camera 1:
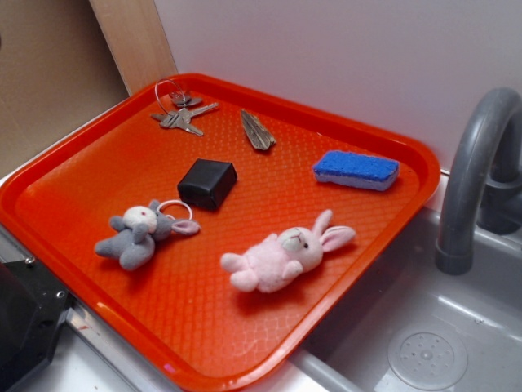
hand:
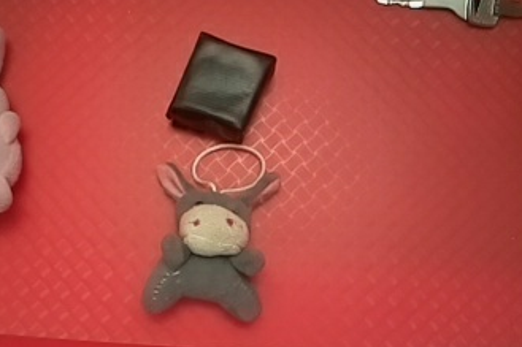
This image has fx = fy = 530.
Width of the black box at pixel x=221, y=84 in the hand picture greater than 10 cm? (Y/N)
N
